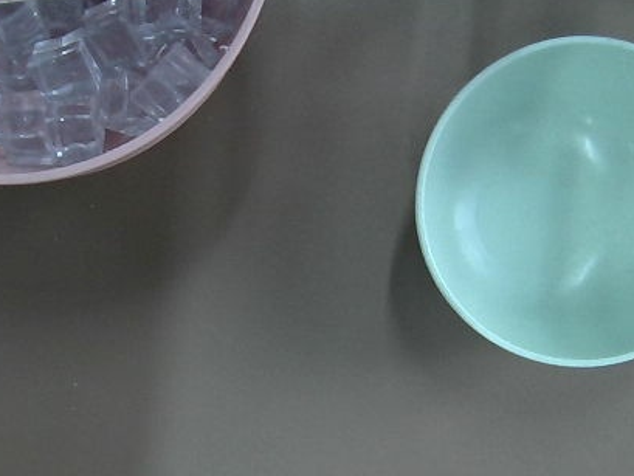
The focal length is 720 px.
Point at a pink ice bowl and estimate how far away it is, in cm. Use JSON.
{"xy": [19, 67], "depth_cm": 29.5}
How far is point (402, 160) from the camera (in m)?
0.354
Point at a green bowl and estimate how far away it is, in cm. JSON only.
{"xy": [582, 199], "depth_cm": 34.3}
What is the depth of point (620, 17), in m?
0.352
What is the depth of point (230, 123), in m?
0.353
